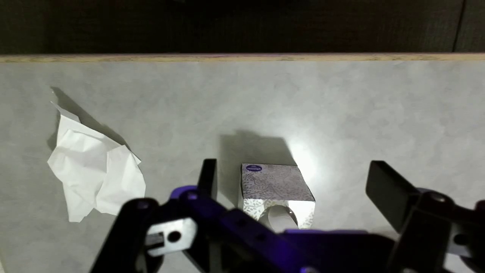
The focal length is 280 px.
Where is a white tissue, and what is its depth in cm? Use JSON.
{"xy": [93, 164], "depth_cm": 52.5}
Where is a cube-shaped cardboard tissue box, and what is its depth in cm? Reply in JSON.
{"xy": [273, 185], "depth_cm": 47.1}
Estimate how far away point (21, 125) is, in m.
0.530
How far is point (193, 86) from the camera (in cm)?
50.6
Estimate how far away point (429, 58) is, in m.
0.491
